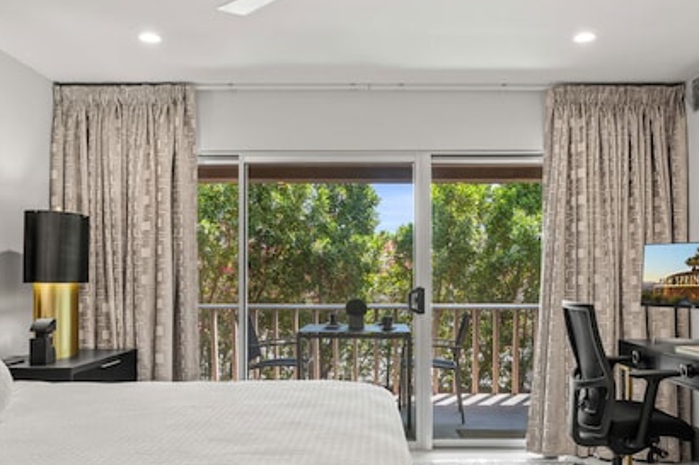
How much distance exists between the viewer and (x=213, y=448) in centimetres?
180

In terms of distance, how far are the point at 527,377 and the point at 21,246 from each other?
12.5 ft

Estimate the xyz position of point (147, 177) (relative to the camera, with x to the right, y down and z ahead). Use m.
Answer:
(-1.37, -0.37, 4.58)

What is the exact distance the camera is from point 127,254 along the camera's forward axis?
4.58 meters

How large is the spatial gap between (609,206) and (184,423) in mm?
3396

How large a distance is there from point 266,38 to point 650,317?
10.1 feet

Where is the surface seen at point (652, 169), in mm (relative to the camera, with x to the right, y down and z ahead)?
(2097, -435, 4526)

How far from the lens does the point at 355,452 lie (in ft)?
5.70

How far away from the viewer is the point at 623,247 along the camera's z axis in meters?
4.48

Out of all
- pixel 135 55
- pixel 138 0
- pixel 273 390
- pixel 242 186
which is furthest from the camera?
pixel 242 186

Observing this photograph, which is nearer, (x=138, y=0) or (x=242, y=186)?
(x=138, y=0)

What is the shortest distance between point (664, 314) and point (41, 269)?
3938mm

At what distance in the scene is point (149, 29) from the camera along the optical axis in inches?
143

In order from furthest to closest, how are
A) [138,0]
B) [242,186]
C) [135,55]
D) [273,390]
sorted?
1. [242,186]
2. [135,55]
3. [138,0]
4. [273,390]

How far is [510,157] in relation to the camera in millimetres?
4737

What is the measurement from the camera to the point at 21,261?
168 inches

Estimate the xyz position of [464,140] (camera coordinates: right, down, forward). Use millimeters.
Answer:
(820, -651, 4700)

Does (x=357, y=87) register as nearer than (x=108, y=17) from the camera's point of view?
No

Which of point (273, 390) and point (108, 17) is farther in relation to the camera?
point (108, 17)

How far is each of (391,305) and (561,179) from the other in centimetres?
148

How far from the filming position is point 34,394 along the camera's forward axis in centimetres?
267

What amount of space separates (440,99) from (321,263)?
56.9 inches

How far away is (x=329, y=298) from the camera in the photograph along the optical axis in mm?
4788
